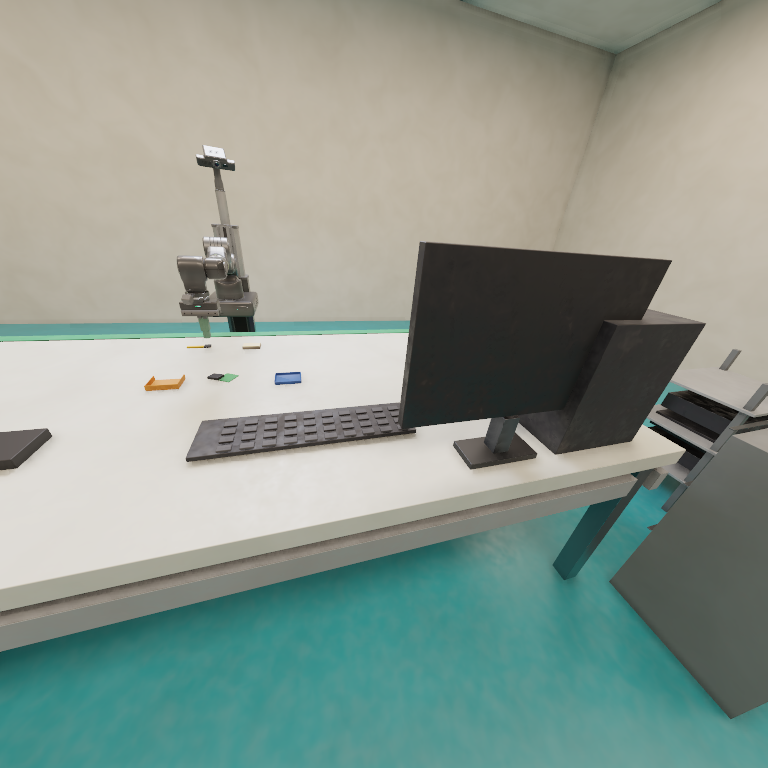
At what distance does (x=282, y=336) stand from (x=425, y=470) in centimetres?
113.9

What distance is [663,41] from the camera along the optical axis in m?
3.312

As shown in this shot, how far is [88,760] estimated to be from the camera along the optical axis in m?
0.776

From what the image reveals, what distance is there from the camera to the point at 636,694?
3.191 feet

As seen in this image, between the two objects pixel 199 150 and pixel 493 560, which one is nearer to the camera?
pixel 493 560

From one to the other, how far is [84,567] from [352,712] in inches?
36.09

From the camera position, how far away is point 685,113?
3174mm

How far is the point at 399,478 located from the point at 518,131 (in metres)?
5.220

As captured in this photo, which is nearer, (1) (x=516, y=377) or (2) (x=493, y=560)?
(1) (x=516, y=377)

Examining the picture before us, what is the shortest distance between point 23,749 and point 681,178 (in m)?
6.065

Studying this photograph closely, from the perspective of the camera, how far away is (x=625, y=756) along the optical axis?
33.55 inches

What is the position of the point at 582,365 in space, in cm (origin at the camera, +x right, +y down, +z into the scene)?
(51.9, -4.8, 74.0)

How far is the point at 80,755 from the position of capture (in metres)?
0.782

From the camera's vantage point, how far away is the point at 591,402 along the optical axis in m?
0.770

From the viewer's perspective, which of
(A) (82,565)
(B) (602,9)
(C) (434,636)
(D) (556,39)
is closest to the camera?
(A) (82,565)

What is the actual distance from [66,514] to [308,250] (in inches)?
155.50

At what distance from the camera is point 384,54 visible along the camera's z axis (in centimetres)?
317.2

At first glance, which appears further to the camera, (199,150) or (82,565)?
(199,150)

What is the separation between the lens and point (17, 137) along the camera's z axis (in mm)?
2746

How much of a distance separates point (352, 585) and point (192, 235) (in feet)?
13.609

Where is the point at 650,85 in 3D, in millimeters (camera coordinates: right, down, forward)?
(3252, -3642, 3457)

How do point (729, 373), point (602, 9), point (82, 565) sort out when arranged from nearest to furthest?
point (82, 565), point (729, 373), point (602, 9)

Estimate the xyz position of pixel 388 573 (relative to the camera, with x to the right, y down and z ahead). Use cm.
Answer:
(2.0, 83.9, 125.5)
